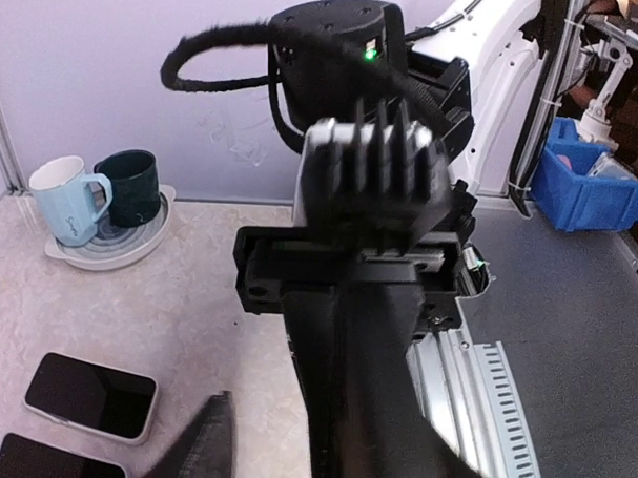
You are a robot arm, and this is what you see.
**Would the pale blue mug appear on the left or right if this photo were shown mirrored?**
right

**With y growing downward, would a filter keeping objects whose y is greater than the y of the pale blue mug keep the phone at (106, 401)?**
yes

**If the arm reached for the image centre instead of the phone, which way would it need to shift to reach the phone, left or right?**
left

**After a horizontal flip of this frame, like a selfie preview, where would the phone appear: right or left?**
right

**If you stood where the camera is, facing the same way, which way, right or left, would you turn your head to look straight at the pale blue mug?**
left

